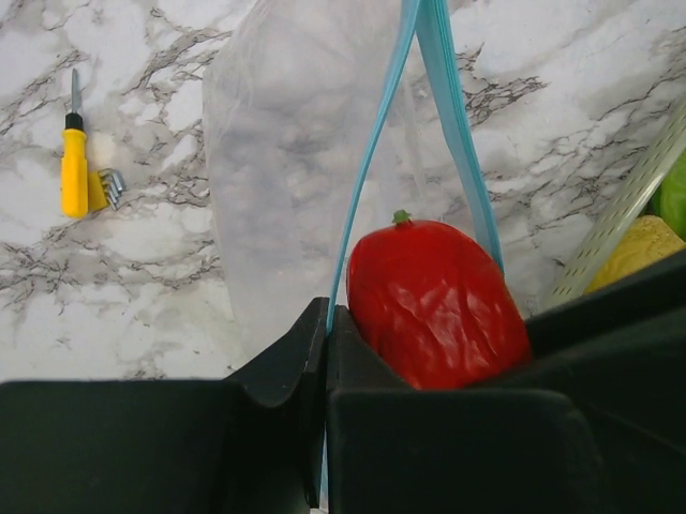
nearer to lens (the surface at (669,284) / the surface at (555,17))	The surface at (669,284)
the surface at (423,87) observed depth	0.33 m
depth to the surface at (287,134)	0.35 m
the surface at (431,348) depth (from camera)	0.12 m
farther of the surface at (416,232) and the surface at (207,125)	The surface at (207,125)
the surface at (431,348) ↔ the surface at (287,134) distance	0.28 m
